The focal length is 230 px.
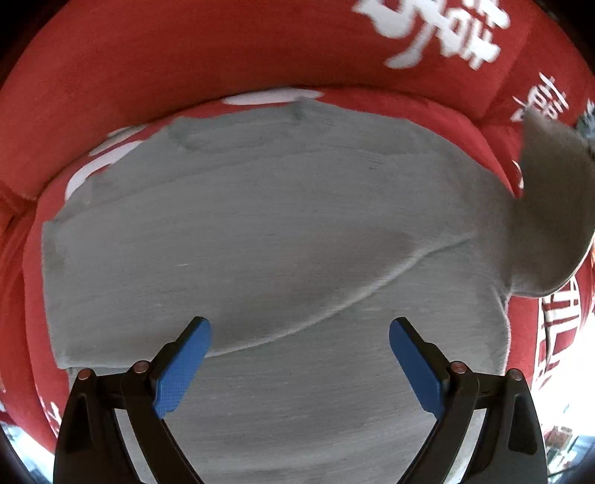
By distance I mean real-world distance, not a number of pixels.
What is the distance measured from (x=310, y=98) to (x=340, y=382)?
23.7cm

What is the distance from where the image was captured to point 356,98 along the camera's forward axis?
0.21m

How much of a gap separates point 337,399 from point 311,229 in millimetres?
118

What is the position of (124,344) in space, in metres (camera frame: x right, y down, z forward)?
(-0.133, 0.069, 0.127)

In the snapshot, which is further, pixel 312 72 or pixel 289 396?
pixel 312 72

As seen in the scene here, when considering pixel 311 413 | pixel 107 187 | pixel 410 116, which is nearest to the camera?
pixel 311 413

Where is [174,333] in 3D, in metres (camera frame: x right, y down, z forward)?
(-0.085, 0.055, 0.134)

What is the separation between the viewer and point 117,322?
0.428 ft

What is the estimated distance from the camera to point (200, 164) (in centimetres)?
16.3

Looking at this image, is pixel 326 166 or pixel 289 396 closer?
pixel 289 396

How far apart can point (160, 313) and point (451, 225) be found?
24.0 centimetres

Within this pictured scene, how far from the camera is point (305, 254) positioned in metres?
0.15

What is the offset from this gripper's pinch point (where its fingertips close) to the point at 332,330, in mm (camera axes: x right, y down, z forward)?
(22, 15, 10)

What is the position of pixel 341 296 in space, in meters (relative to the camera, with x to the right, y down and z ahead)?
(0.027, 0.028, 0.147)

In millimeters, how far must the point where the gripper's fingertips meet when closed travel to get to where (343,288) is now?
36

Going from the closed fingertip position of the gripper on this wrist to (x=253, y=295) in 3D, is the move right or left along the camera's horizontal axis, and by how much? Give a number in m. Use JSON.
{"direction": "left", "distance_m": 0.029}

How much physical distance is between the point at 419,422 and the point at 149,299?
0.739ft

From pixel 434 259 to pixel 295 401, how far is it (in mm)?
145

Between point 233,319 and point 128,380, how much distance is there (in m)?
0.09

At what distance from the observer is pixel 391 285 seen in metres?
0.15

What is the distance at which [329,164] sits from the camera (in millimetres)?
170

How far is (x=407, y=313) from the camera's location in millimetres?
146

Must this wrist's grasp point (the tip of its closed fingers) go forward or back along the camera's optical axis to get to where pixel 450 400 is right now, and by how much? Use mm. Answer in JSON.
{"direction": "back", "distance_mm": 79}

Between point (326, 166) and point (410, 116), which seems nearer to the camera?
point (326, 166)

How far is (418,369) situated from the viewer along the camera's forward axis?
0.08 meters

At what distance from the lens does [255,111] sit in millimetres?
185

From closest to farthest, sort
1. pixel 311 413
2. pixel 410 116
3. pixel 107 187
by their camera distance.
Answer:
pixel 311 413 → pixel 107 187 → pixel 410 116
